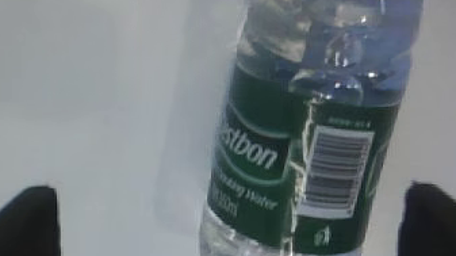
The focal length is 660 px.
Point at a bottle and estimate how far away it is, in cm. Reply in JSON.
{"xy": [321, 69], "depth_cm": 21.7}
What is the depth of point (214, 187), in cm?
24.5
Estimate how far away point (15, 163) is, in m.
0.300
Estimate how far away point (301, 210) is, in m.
0.224
